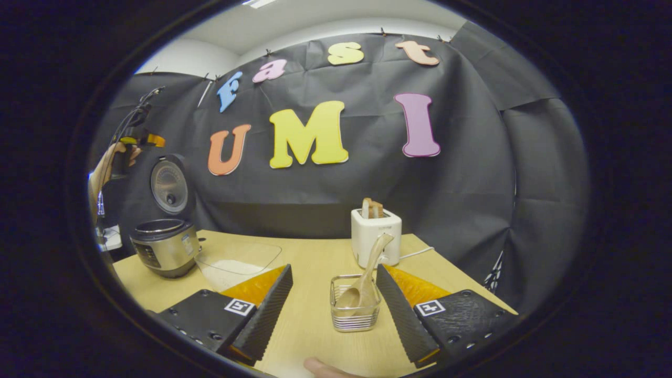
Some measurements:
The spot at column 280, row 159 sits 27.5 inches from the camera.
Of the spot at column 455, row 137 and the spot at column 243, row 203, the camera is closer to the spot at column 455, row 137.
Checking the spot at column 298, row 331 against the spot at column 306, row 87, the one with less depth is the spot at column 298, row 331.
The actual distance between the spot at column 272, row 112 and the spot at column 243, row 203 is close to 20.6 inches.
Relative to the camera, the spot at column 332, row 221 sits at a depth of 27.2 inches.
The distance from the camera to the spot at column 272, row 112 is 27.2 inches.
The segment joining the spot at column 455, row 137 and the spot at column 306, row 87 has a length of 27.8 inches.
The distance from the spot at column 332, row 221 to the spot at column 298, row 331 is 20.2 inches.
